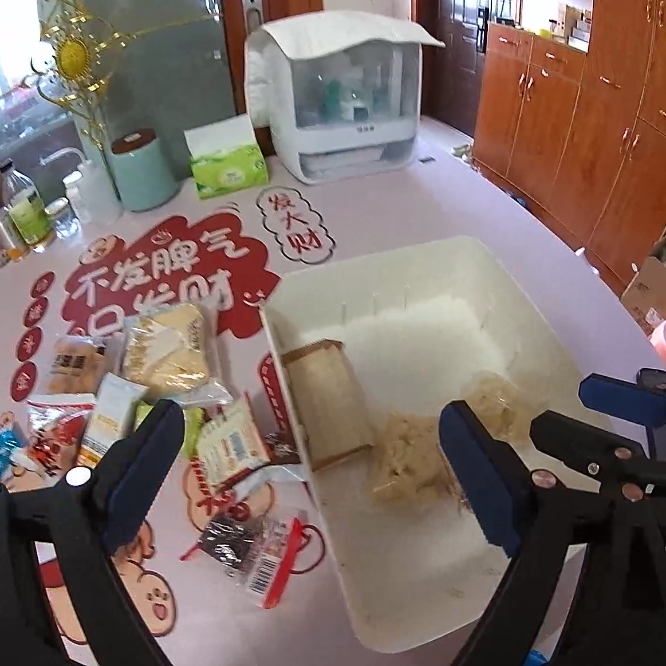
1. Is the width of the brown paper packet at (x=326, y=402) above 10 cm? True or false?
false
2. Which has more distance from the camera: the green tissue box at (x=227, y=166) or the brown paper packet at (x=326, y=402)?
the green tissue box
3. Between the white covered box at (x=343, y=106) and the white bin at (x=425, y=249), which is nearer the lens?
the white bin
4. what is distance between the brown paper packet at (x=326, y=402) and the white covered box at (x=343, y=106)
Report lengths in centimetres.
46.4 cm
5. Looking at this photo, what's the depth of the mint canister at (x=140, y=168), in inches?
20.7 in
